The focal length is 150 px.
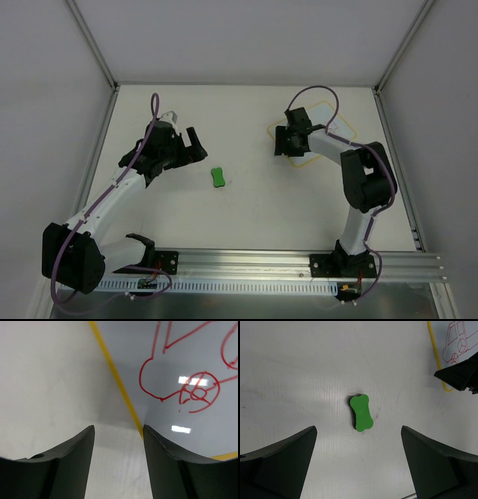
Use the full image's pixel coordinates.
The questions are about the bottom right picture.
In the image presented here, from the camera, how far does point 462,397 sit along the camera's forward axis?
437mm

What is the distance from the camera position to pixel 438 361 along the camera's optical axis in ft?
1.248

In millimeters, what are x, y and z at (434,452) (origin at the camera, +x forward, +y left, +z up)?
(84, -43, -24)

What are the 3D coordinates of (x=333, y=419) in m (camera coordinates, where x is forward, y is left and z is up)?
(0.285, 0.051, -0.013)

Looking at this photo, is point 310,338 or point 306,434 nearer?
point 306,434

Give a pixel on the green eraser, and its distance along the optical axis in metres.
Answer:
[361,412], 0.292 metres

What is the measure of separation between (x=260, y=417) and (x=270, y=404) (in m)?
0.025

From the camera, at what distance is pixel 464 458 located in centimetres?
7.1

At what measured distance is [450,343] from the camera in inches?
15.38

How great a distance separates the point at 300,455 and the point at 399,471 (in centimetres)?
32.4

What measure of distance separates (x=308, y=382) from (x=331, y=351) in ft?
0.234

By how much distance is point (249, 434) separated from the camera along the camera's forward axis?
23.1cm

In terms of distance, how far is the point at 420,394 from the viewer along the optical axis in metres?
0.365

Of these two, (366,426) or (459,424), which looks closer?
(366,426)

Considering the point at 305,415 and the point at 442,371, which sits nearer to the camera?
the point at 305,415

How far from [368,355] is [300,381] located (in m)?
0.145

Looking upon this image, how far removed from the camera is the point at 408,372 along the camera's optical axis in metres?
0.340

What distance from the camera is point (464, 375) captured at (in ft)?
1.021
